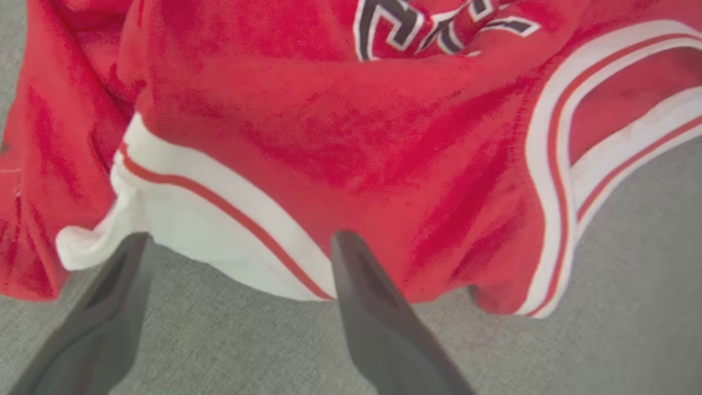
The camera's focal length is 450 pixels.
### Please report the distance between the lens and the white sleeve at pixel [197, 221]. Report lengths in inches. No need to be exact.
approx. 6 inches

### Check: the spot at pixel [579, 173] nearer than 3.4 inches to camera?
no

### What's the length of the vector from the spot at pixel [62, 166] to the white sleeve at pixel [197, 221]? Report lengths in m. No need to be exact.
approx. 0.05 meters

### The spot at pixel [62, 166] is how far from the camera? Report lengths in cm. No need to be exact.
approx. 14 centimeters

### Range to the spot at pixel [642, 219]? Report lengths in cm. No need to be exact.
approx. 23 centimeters

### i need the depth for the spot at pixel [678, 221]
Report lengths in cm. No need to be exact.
approx. 24 centimeters

